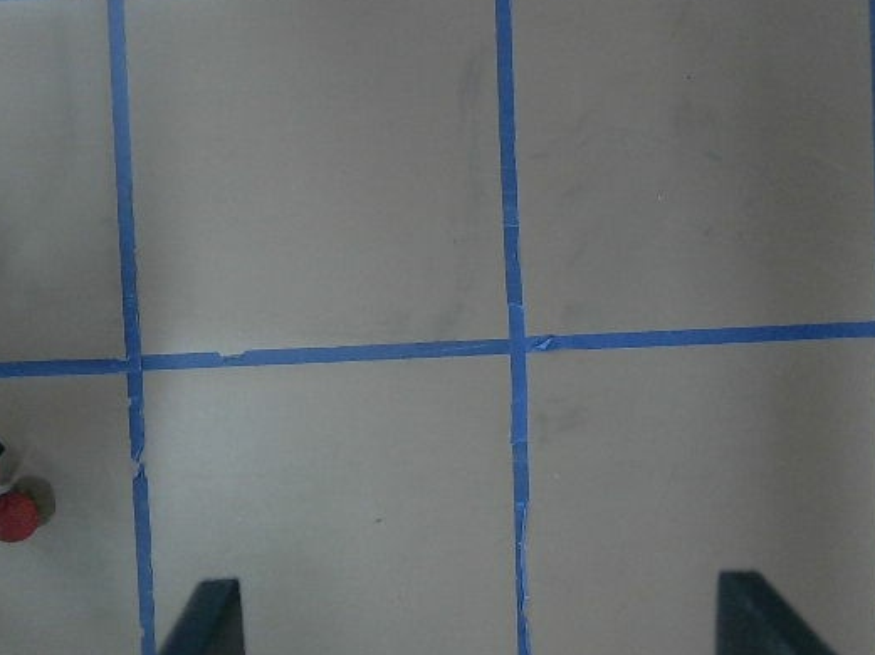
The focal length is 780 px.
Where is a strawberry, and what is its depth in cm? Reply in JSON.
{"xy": [12, 519], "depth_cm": 47.7}
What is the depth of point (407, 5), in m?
0.48
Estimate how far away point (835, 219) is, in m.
0.49
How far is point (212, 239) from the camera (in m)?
0.49
